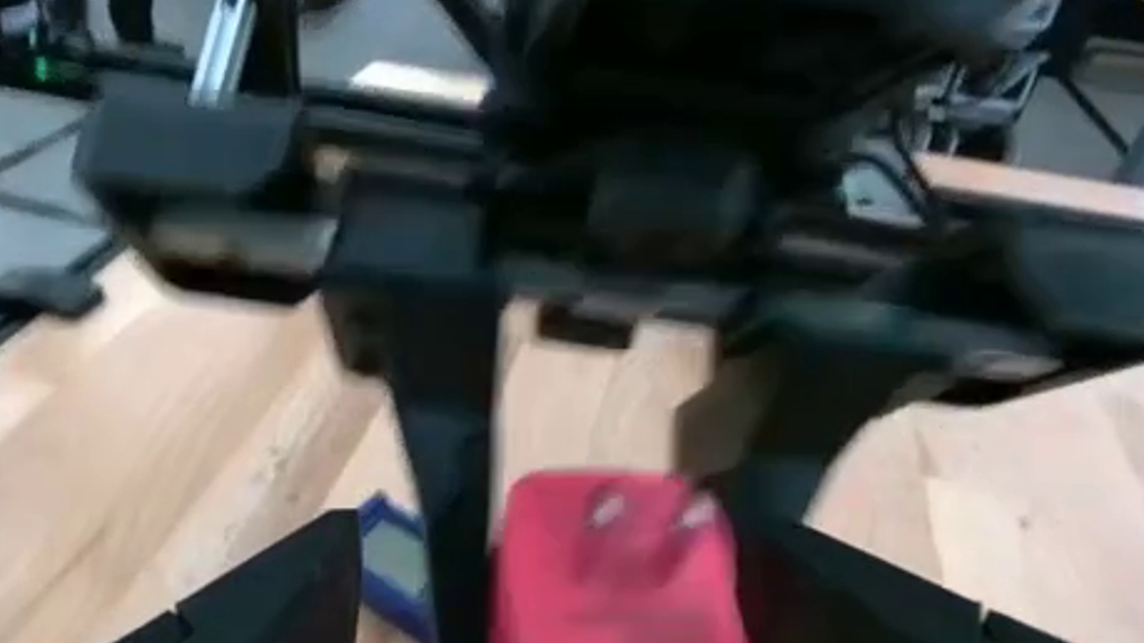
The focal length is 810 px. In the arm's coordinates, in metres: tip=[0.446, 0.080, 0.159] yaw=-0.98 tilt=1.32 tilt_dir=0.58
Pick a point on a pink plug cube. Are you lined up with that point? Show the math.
Pink plug cube: pixel (616, 614)
Where the gripper would land if it went straight down: (543, 544)
Gap right in the picture ≈ 0.009 m
Gap up in the picture ≈ -0.008 m
Picture right, in the arm's axes = (cos(yaw), sin(yaw)) = (cos(-0.98), sin(-0.98)) = (0.557, -0.830)
Picture up, in the arm's axes = (-sin(yaw), cos(yaw)) = (0.830, 0.557)
Move = gap right × picture right + gap up × picture up = 0.009 × (0.557, -0.830) + (-0.008) × (0.830, 0.557) = (-0.002, -0.012) m
New position = tip + move = (0.446, 0.080) + (-0.002, -0.012) = (0.444, 0.068) m
Distance to move = √((-0.002)² + (-0.012)²) = 0.012 m
Lined up (within 0.02 m)? 0.012 < 0.02, so yes
